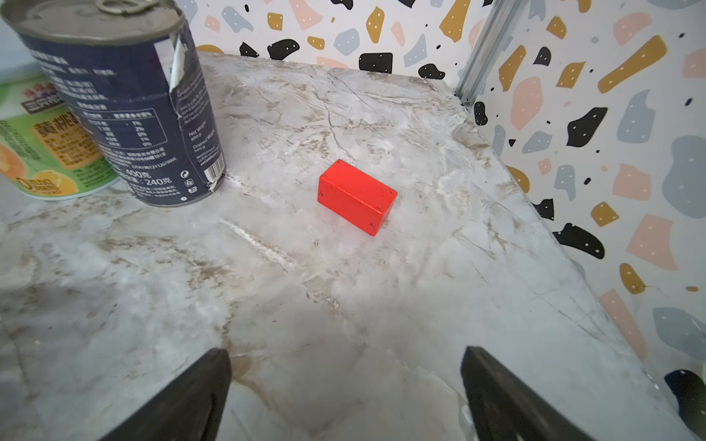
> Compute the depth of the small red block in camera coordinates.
7.5 inches
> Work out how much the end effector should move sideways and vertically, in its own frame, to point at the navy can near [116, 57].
4.4 inches left, 3.9 inches up
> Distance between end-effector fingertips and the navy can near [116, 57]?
6.6 inches
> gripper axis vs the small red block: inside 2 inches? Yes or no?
yes
